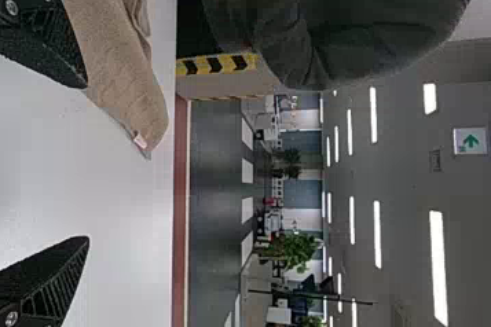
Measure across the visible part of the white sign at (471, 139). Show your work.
Real span: about 22.5 cm
Endpoints: (471, 128), (471, 154)
Apparent span = 154 - 128 = 26 px
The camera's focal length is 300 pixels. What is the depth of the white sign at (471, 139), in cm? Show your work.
Distance = focal length * real span / apparent span = 300 * 22.5 / 26 = 259.6 cm
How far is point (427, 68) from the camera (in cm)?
219.3
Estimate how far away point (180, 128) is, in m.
2.959
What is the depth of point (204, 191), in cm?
371.5
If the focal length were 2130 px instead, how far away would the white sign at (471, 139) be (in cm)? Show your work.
Distance = focal length * real span / apparent span = 2130 * 22.5 / 26 = 1843.3 cm
